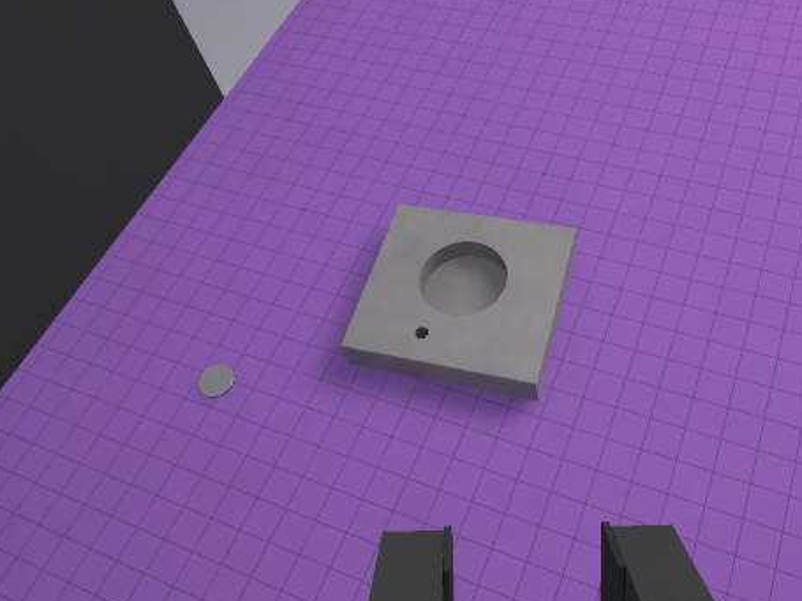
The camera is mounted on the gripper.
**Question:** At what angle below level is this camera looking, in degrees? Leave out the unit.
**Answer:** 55

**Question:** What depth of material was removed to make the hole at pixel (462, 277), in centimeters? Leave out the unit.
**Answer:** 1.3

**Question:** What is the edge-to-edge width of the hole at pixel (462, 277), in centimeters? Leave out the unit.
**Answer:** 4.4

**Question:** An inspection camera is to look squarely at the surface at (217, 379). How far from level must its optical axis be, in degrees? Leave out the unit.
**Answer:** 90

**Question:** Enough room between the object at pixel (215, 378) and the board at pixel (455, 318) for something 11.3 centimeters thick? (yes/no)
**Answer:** No

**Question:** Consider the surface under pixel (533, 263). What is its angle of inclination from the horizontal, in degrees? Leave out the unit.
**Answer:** 0

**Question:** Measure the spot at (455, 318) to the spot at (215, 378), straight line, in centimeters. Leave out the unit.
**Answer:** 12.6

